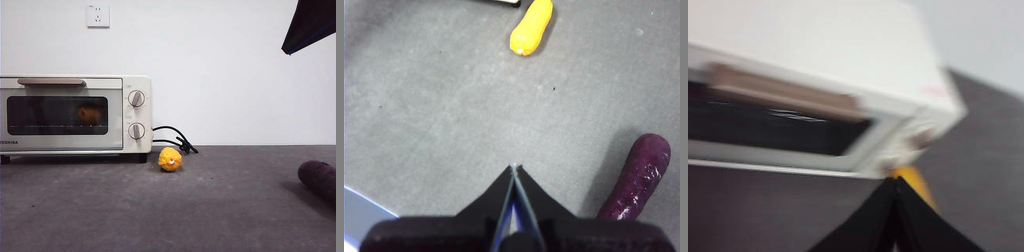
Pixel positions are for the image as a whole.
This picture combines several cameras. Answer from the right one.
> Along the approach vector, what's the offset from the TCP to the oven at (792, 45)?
8.7 inches.
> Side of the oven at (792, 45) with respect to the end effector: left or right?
Left.
